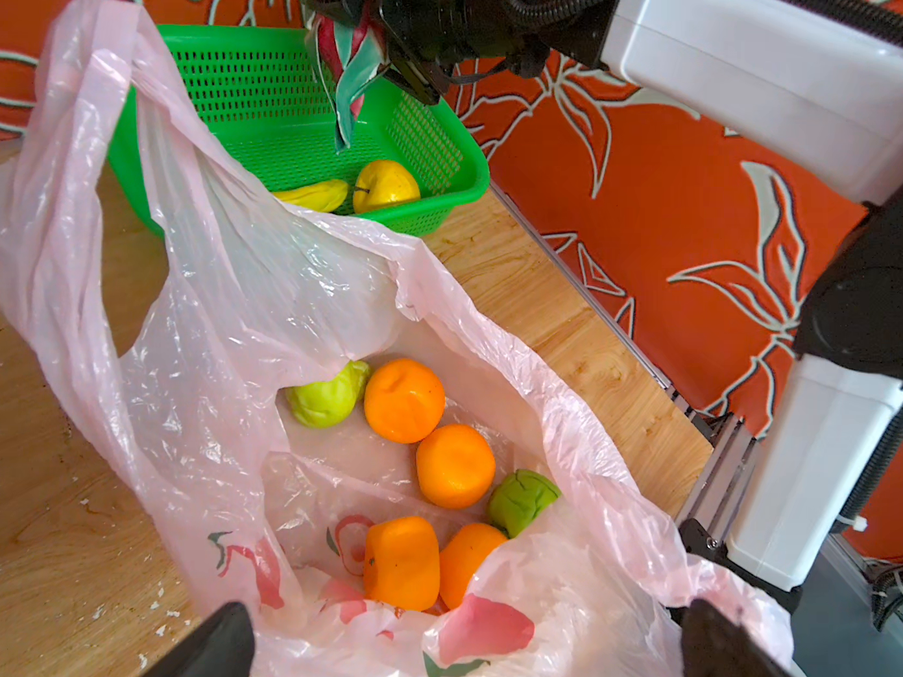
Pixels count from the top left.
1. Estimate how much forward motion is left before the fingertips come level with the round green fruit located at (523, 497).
around 249 millimeters
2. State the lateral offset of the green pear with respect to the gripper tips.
118 millimeters to the left
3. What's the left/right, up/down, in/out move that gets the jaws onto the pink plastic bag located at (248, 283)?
132 millimeters to the left / 14 millimeters up / 206 millimeters forward
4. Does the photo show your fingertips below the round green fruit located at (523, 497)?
yes
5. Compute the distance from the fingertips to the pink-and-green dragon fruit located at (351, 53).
around 434 millimeters
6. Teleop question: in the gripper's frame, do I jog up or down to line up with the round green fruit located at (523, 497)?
down
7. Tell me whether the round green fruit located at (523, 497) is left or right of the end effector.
right
